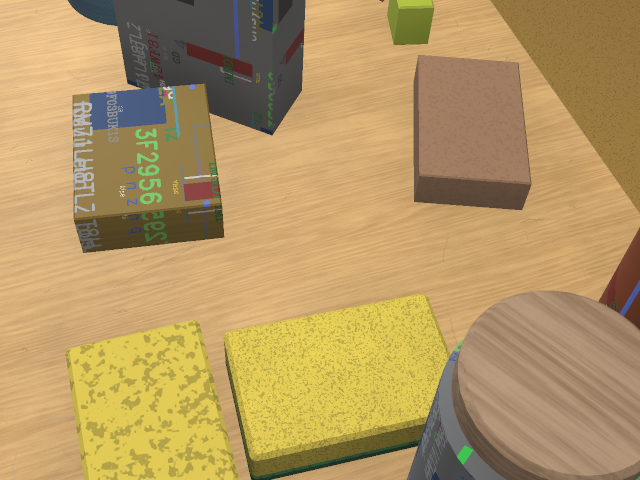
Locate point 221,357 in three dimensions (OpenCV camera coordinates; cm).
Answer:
(-4.6, 5.4, 40.9)

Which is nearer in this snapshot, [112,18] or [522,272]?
[522,272]

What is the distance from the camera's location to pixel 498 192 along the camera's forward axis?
0.458 metres

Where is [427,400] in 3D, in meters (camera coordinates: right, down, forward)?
(0.045, 0.068, 0.371)

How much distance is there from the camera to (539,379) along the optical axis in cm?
24.9

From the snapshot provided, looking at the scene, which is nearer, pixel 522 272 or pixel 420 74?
pixel 522 272

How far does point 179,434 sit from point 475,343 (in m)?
0.149

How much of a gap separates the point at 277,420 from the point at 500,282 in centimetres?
14.3

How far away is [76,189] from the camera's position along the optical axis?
0.428 metres

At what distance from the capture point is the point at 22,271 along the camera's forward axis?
17.00 inches

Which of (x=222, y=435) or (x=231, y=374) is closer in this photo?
(x=222, y=435)

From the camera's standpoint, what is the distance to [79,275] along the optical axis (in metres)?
0.432

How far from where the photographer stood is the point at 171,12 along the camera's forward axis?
0.452m

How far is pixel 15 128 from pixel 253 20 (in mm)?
154

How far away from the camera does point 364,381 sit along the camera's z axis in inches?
14.78

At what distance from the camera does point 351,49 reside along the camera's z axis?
0.539 m

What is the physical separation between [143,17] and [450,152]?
0.176 metres

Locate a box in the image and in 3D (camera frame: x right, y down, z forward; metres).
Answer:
[469, 133], at (0.080, -0.057, 0.470)
